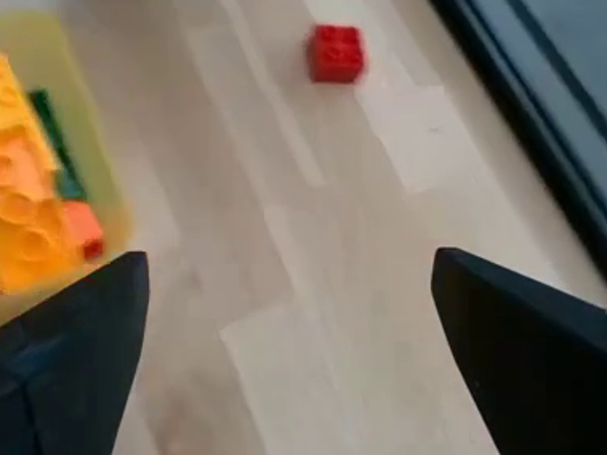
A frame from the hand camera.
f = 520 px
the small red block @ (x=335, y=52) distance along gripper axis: 0.239 m
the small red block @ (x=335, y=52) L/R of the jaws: right
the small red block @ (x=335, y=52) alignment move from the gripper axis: right 0.050 m, then up 0.025 m
